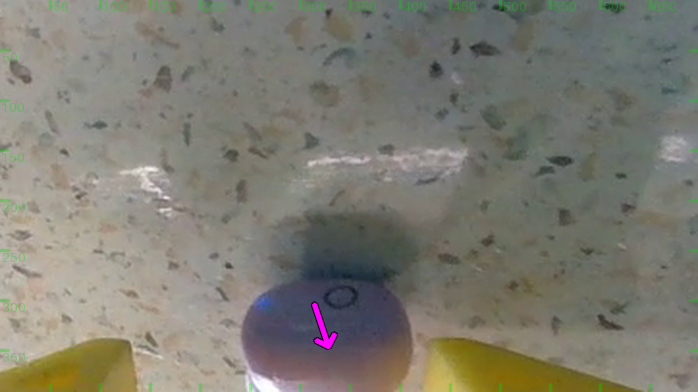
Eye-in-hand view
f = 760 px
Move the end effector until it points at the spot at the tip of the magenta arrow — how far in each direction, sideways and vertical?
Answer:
right 0.006 meters, then up 0.007 meters
